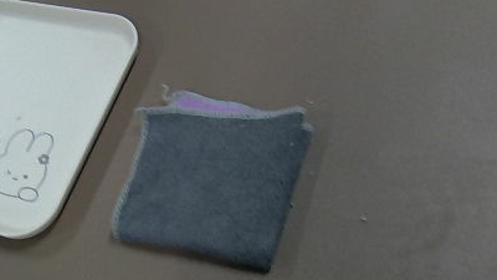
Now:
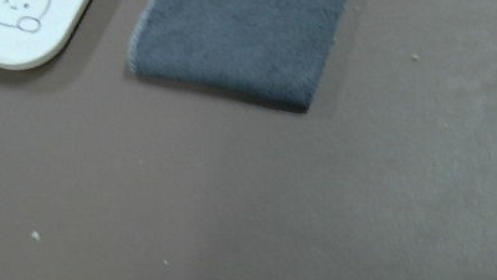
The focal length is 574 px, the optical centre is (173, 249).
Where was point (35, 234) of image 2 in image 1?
out of view
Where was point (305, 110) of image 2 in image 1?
[266, 271]
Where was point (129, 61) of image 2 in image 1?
[113, 231]
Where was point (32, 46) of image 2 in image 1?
[31, 215]
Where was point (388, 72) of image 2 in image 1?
[340, 234]
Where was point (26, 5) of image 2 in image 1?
[25, 176]
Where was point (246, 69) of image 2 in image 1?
[214, 236]
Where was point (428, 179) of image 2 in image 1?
out of view
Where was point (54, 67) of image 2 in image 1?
[49, 233]
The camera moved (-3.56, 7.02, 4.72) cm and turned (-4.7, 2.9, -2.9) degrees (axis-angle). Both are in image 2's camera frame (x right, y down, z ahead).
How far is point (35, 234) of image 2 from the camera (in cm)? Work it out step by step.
Match in image 1: out of view, so can't triangulate
Depth ≈ 35.6 cm
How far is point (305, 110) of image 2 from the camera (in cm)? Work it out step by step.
Match in image 1: (266, 271)
Lens distortion: small
Corrected for the turn = (266, 271) rotated by (4.7, -2.9, 2.9) degrees = (236, 228)
Parallax in y = 228 - 110 = 118 px
Pixels from centre = 228 - 249 = -21 px
Depth = (focal length × move down - pixels from centre × move ahead) / parallax = (574 × 7.02 - (-21) × 4.72) / 118 = (4029.48 - (-99.12)) / 118 = 4128.6 / 118 = 35.0 cm
